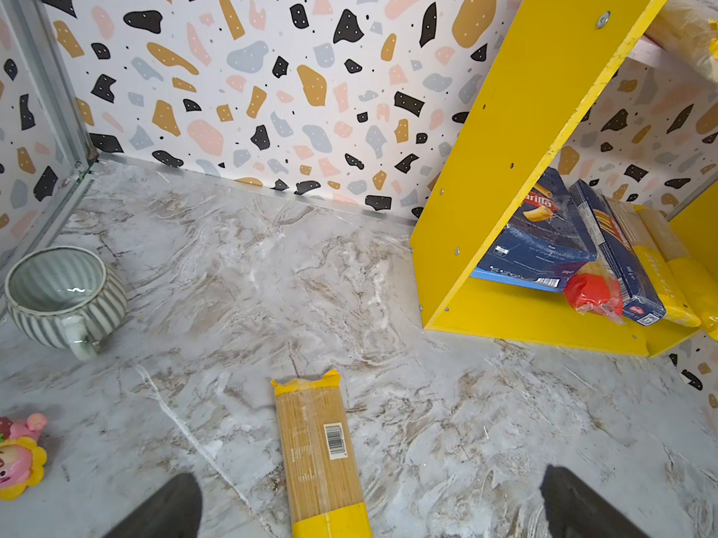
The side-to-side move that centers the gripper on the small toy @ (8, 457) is 325mm to the left.
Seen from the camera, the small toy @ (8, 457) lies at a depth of 309mm.
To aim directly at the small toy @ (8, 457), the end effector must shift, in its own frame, down.
